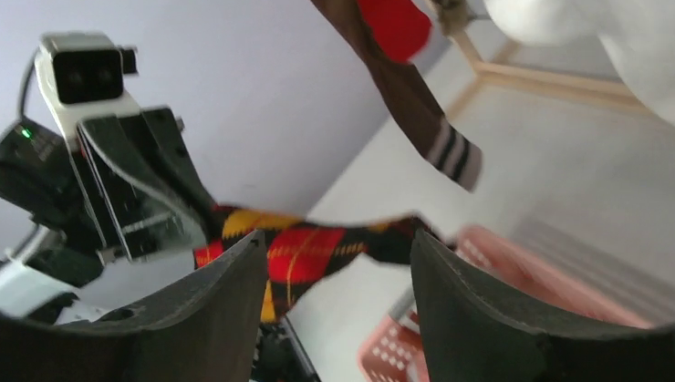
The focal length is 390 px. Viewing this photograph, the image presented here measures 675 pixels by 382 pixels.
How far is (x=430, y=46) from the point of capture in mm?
865

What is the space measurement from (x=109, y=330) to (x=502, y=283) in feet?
0.263

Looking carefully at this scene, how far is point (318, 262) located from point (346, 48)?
676mm

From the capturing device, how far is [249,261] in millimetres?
114

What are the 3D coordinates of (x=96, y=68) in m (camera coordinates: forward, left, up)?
(0.270, 0.165, 0.084)

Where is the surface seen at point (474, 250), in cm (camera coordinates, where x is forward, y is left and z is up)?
(45.5, -16.0, -6.9)

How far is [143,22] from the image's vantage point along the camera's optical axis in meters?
0.656

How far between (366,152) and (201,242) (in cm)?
62.6

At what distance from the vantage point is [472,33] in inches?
32.36

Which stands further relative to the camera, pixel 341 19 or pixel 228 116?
pixel 228 116

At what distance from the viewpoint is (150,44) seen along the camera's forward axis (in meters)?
0.671

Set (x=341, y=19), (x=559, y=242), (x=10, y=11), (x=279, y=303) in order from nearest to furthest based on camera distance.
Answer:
(x=279, y=303), (x=341, y=19), (x=559, y=242), (x=10, y=11)

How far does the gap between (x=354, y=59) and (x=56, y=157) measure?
2.035 ft

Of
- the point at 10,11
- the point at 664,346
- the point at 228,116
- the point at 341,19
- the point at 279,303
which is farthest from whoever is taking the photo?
the point at 228,116

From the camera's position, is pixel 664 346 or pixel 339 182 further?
pixel 339 182

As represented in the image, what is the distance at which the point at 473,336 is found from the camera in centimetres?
7.7

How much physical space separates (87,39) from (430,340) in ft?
0.955

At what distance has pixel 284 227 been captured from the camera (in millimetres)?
218

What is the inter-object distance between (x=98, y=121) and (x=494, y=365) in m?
0.280

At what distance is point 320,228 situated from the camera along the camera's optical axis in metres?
0.223

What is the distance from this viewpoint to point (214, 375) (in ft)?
0.275

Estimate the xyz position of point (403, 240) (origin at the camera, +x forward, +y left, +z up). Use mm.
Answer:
(257, -43, -32)

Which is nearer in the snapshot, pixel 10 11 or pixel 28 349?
pixel 28 349
